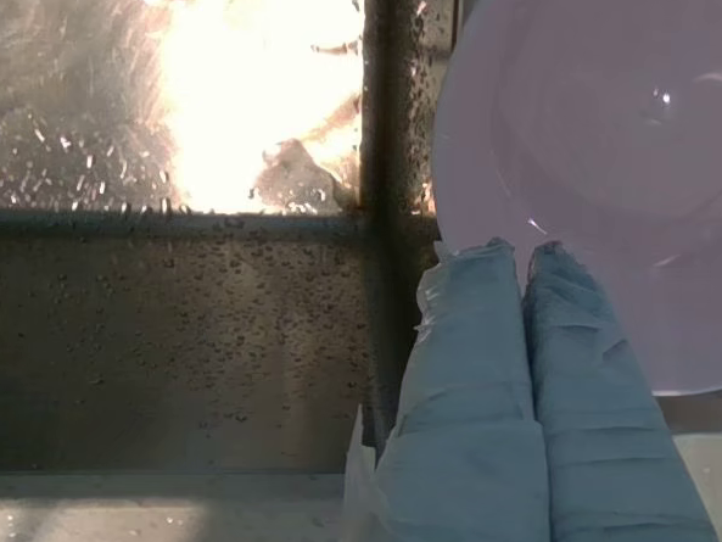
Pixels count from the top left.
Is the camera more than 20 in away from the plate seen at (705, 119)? no
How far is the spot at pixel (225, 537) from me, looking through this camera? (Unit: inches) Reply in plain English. I'd say 11.0 in.
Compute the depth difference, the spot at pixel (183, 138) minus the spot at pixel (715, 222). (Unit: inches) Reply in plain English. It's 9.2 in farther away.
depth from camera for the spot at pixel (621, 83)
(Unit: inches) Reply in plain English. Looks like 8.4 in.
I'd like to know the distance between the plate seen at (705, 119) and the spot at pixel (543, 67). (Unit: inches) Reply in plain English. It comes to 2.0 in.
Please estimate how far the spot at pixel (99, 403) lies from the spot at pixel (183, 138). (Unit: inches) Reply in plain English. Roughly 7.0 in in a straight line.
